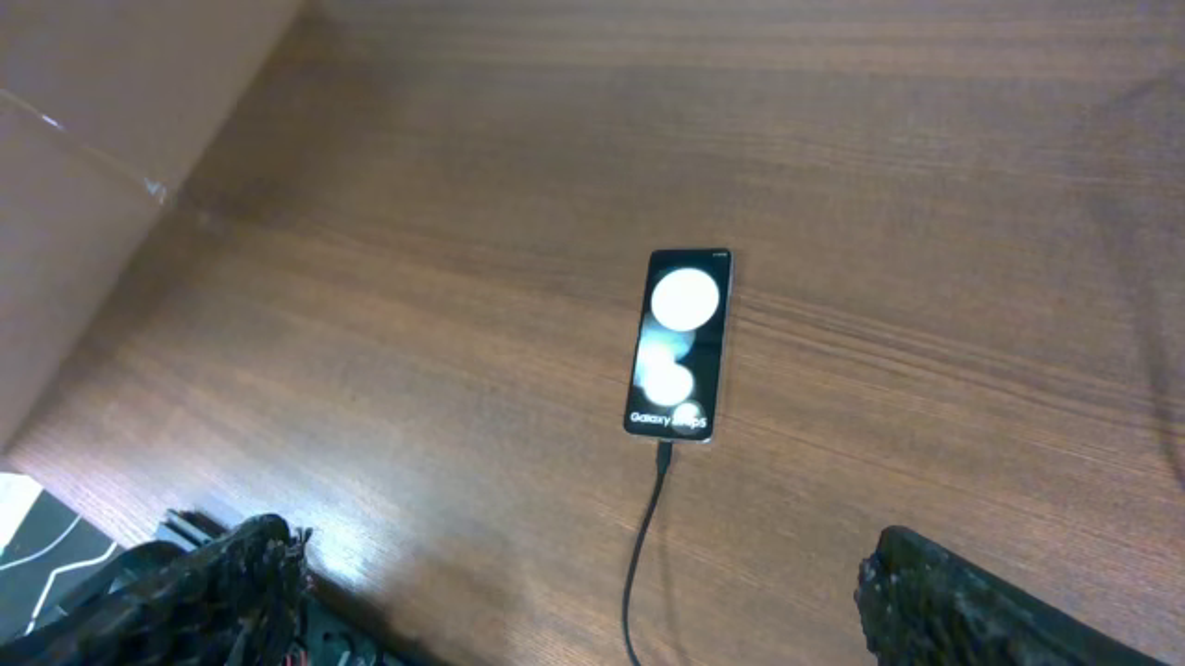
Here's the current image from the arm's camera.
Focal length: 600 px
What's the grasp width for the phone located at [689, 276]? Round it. Looks like 7 cm.
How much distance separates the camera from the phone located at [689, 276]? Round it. Roughly 51 cm from the viewpoint.
